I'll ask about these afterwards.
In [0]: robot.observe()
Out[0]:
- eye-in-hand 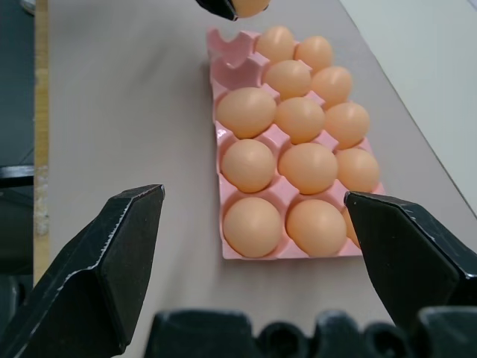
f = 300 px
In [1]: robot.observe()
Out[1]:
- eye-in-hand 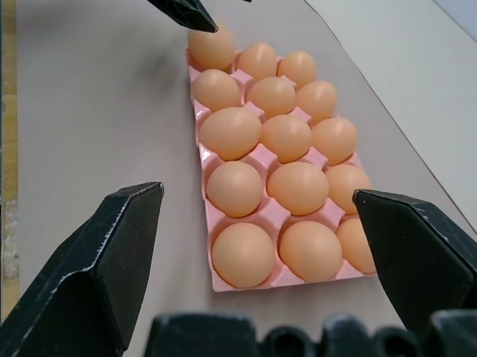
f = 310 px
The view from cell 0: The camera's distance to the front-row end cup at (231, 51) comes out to 30.0cm.
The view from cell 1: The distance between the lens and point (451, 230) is 6.7cm.
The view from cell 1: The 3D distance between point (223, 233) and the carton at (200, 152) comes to 6.4cm.
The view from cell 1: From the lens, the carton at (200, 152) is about 22.2cm away.
